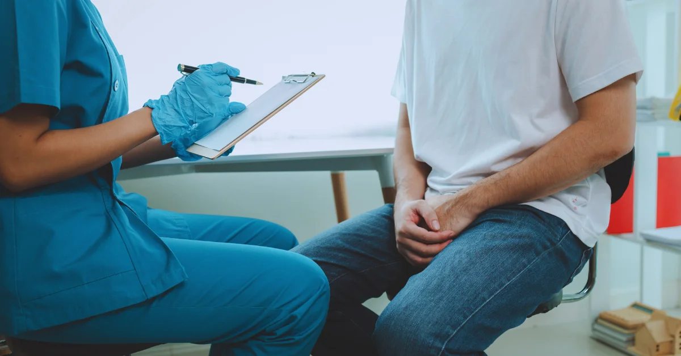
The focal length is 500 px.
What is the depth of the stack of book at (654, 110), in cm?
130.5
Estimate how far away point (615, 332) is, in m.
1.674
